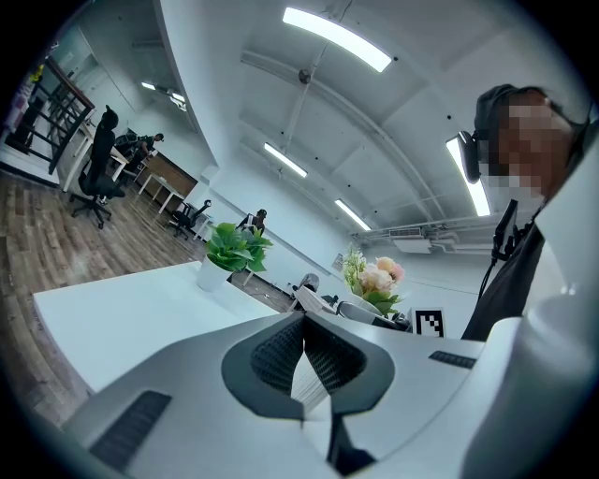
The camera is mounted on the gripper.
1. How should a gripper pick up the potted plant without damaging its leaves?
Gently grip the pot, keeping it upright.
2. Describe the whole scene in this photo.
A wide-angle view shows a bright indoor room with a wood-look floor, white walls and long ceiling lights. A leafy green plant in a white pot stands on a white table, with pink and peach flowers nearby. A person with a blurred face is close on the right, and other people, desks and black office chairs are in the background.
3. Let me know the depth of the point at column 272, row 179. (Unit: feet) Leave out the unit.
14
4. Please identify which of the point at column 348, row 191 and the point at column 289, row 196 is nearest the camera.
point at column 348, row 191
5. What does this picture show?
It shows a fisheye view over a gripper towards a white table with a potted plant, in an office-like room with several people.
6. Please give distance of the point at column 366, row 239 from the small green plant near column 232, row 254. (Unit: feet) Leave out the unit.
16
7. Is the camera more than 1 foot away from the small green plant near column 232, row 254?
yes
